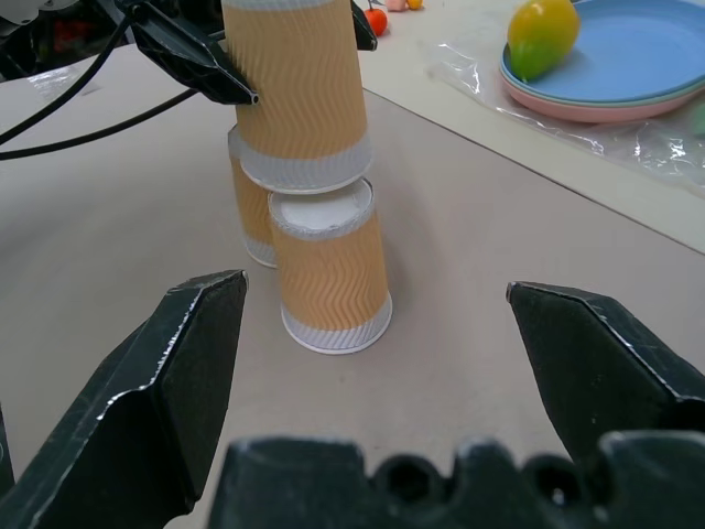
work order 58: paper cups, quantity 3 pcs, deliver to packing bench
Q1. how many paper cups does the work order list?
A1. 3 pcs

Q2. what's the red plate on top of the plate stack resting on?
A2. the top plate is actually blue, and it's resting on other plates.

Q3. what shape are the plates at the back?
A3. they're round.

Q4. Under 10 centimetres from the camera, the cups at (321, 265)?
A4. nope

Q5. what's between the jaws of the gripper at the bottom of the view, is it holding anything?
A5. nothing, its jaws are open

